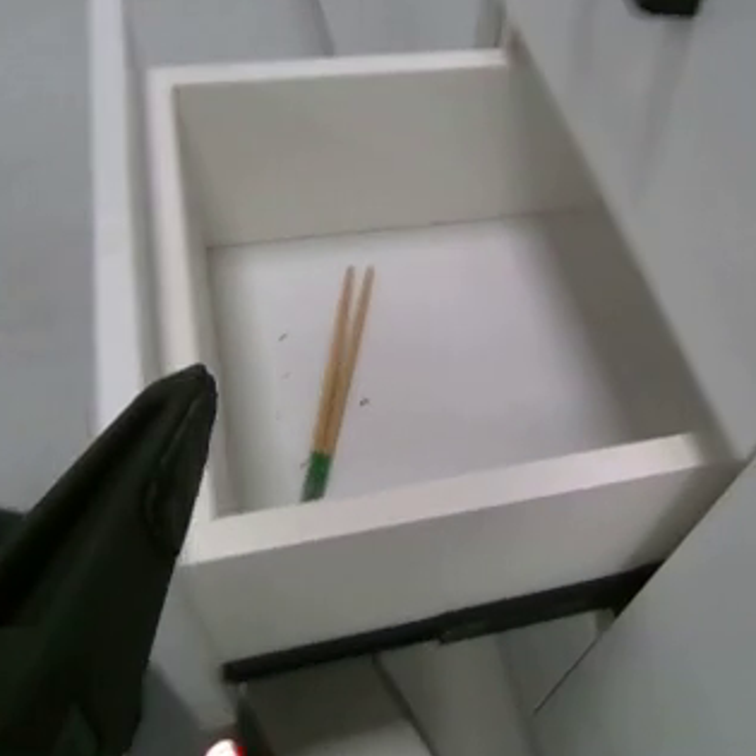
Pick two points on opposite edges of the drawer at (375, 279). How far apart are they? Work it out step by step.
True span ≈ 33.4 cm
Edges: (325, 62), (453, 608)
Span in the image = sqrt((453 - 325)^2 + (608 - 62)^2) = 561 px
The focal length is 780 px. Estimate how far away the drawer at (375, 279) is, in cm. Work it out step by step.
Depth = focal length * true span / span in the image = 780 * 33.4 / 561 = 46.4 cm
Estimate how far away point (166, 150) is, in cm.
42.9
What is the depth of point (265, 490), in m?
0.467
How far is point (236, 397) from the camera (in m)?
0.501
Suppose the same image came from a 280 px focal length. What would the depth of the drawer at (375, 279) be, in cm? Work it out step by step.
Depth = focal length * true span / span in the image = 280 * 33.4 / 561 = 16.7 cm
